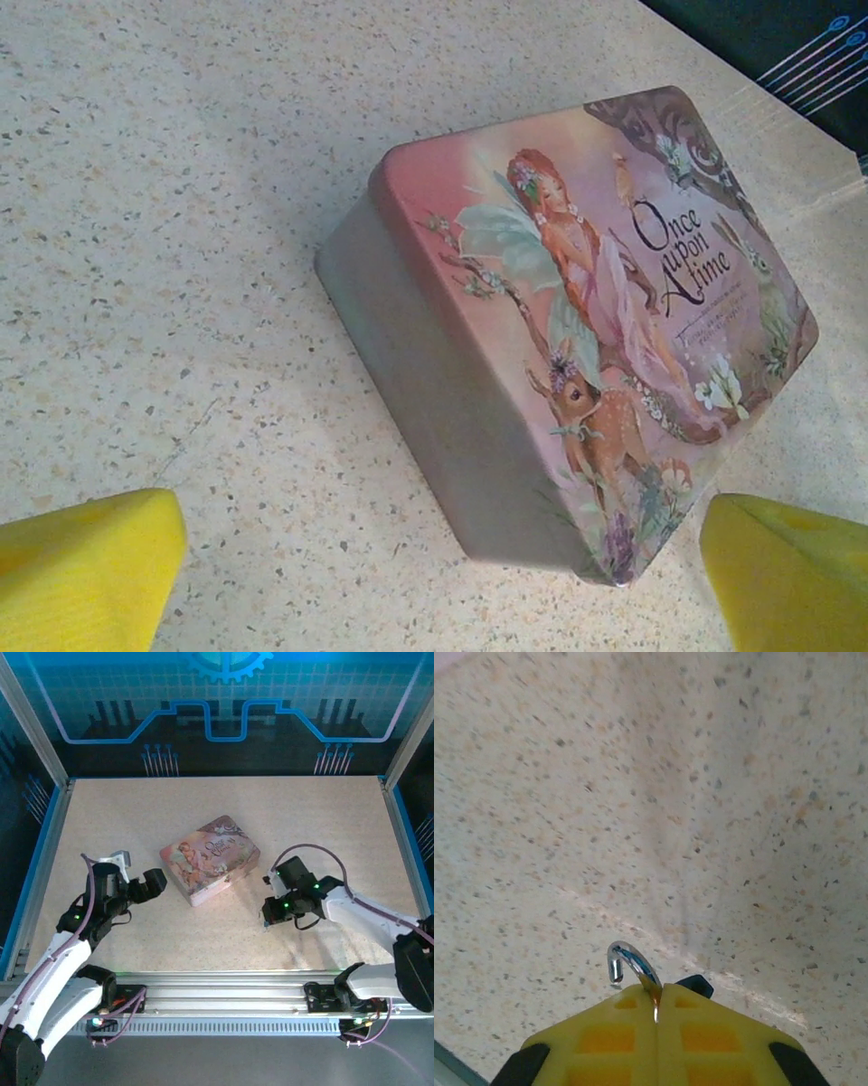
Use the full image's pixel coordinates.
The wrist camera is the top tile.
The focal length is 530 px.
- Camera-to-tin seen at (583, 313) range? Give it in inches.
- about 8 inches
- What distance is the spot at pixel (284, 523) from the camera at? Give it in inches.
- about 8 inches
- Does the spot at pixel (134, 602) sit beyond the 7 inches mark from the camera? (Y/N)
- N
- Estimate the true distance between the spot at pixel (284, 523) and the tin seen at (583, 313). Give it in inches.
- about 6 inches
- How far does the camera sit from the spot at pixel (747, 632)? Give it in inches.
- about 3 inches
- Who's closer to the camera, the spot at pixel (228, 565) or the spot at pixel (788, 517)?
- the spot at pixel (788, 517)
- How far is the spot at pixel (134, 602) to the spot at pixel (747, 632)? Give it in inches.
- about 4 inches
